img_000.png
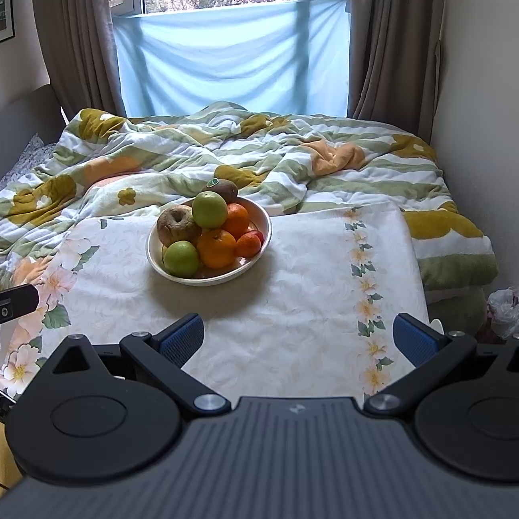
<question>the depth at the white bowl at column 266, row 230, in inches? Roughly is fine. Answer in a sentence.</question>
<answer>The white bowl at column 266, row 230 has a depth from the camera of 17 inches.</answer>
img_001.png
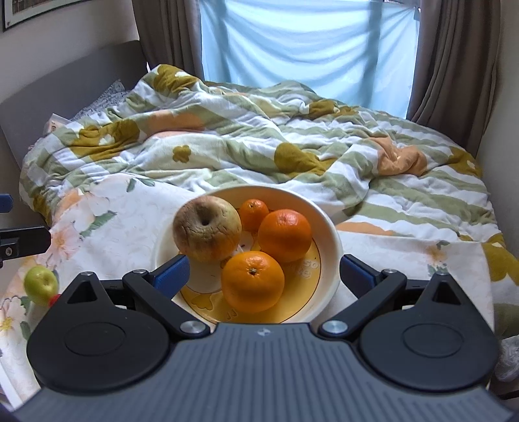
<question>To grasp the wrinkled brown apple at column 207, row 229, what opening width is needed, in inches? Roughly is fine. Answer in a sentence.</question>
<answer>Edge to edge, the wrinkled brown apple at column 207, row 229 spans 3 inches.</answer>
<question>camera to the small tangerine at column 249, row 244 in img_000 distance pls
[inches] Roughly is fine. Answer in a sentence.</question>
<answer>Measured from the camera, the small tangerine at column 249, row 244 in img_000 is 16 inches away.</answer>
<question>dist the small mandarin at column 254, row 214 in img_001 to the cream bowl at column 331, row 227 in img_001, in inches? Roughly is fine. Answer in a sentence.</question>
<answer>In the real scene, the small mandarin at column 254, row 214 in img_001 and the cream bowl at column 331, row 227 in img_001 are separated by 3 inches, point to point.</answer>
